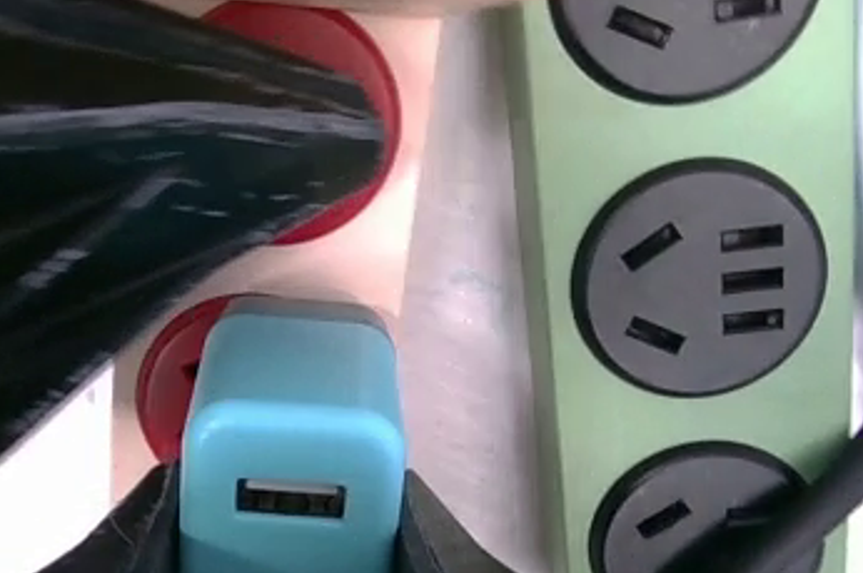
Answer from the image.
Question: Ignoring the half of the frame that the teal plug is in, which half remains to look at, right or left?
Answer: right

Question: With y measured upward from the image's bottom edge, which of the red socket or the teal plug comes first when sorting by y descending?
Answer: the red socket

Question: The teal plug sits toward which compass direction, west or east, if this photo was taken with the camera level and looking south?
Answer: east

